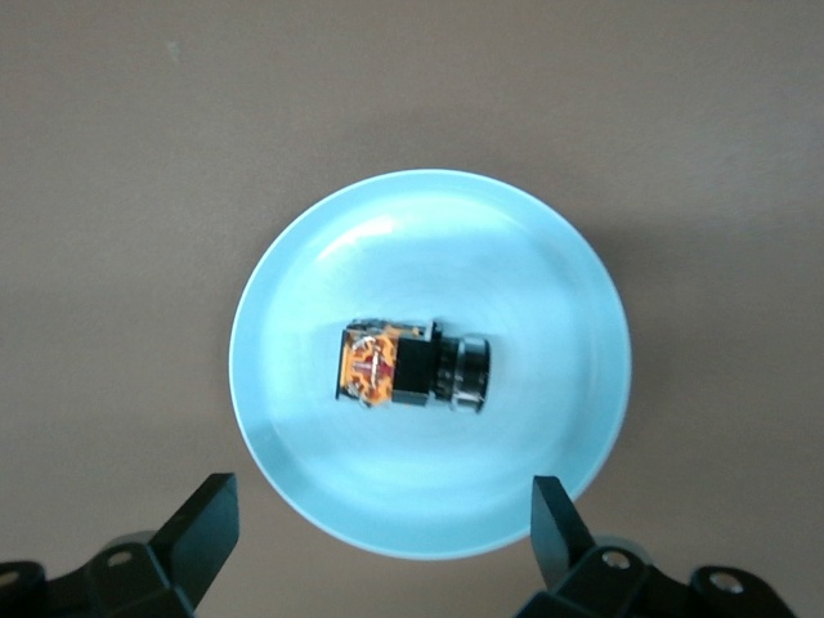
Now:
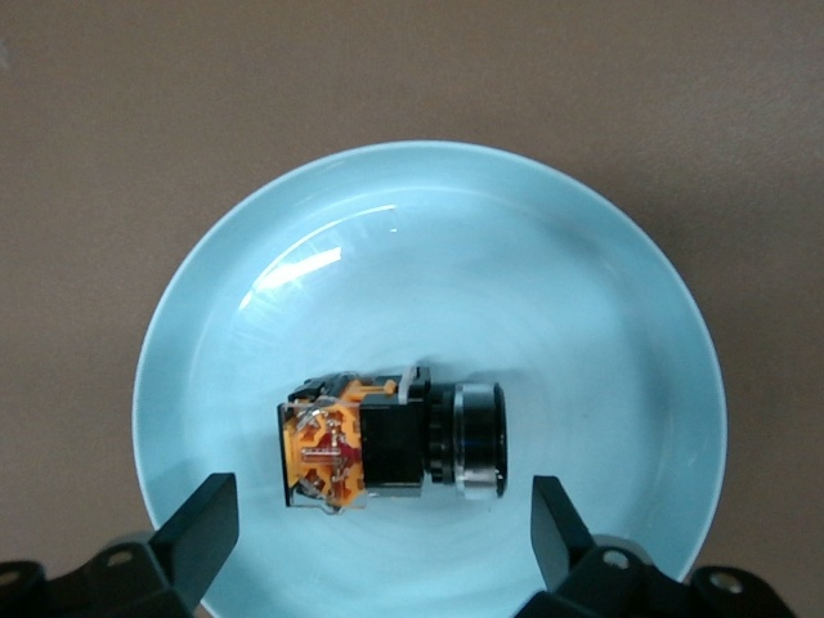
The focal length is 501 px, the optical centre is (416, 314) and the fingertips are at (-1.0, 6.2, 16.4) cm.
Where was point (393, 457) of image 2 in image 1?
[415, 375]
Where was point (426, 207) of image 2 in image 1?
[457, 214]
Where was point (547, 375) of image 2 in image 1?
[519, 342]
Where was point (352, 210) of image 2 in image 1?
[405, 207]
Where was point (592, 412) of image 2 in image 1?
[544, 372]
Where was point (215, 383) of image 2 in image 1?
[289, 312]
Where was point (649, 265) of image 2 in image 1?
[598, 282]
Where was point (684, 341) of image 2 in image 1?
[611, 336]
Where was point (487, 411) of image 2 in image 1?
[479, 355]
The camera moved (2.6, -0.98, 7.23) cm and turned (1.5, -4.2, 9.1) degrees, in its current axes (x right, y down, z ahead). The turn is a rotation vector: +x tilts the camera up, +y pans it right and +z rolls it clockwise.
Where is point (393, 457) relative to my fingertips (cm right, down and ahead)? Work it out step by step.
In image 1: (415, 375)
Lens distortion: small
With the camera's turn undone = (415, 375) rotated by (-1.5, 4.2, -9.1) degrees = (462, 385)
Shift in y = 385 - 457 = -72 px
Pixels from centre = 385 - 314 = 71 px
Depth = (focal length * move down - pixels from centre * move ahead) / shift = (501 * (-0.98) - 71 * 7.23) / (-72) = (-490.98 - 513.33) / (-72) = -1004.31 / (-72) = 13.9 cm
Right of the camera = (x - centre x) * depth / focal length = (393 - 416) * 13.9 / 501 = -0.6 cm
Down from the camera = (y - centre y) * depth / focal length = (457 - 314) * 13.9 / 501 = 4.0 cm
From the fingertips = (right, down, depth) - fingertips = (-0.6, 4.0, 13.9) - (-1.0, 6.2, 16.4) = (0.4, -2.2, -2.5) cm
Between the fingers? no
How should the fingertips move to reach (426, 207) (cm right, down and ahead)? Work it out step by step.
In image 1: (457, 214)
Lens distortion: small
With the camera's turn undone = (457, 214) rotated by (-1.5, 4.2, -9.1) degrees = (478, 219)
Shift in x = 478 - 426 = 52 px
Pixels from centre = 478 - 416 = 62 px
Depth = (focal length * move right - pixels from centre * move ahead) / shift = (501 * 2.6 - 62 * 7.23) / 52 = (1302.6 - 448.26) / 52 = 854.34 / 52 = 16.4 cm
Right of the camera = (x - centre x) * depth / focal length = (426 - 416) * 16.4 / 501 = 0.3 cm
Down from the camera = (y - centre y) * depth / focal length = (207 - 314) * 16.4 / 501 = -3.5 cm
From the fingertips = (right, down, depth) - fingertips = (0.3, -3.5, 16.4) - (-1.0, 6.2, 16.4) = (1.3, -9.7, 0.0) cm
Between the fingers? no
